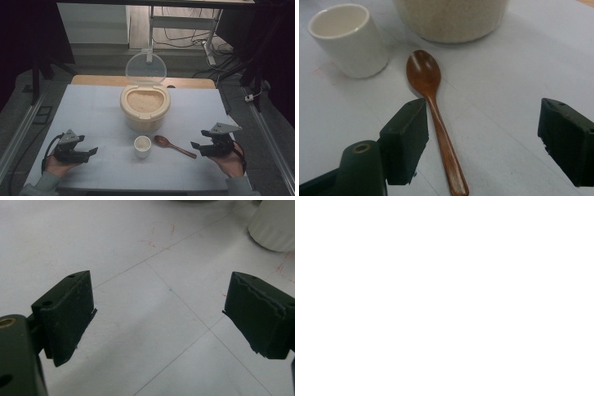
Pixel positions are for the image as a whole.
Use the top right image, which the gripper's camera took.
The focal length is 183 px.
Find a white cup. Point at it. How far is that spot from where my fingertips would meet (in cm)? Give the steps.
Where the fingertips would meet: at (481, 111), depth ≈ 11.2 cm
White cup: at (348, 39), depth ≈ 18.8 cm
Ahead = object depth - fingertip depth = 18.8 - 11.2 = 7.6 cm
Right of the fingertips ≈ -13.2 cm
Down from the fingertips ≈ -7.0 cm
Distance = √(ahead² + right² + down²) = √(7.6² + (-13.2)² + (-7.0)²) = 16.8 cm
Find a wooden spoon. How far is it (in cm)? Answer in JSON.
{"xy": [434, 111], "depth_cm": 20.7}
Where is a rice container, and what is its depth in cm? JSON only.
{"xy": [451, 19], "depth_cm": 21.9}
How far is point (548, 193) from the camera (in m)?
0.168
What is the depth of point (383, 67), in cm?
24.3
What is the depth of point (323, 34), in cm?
20.8
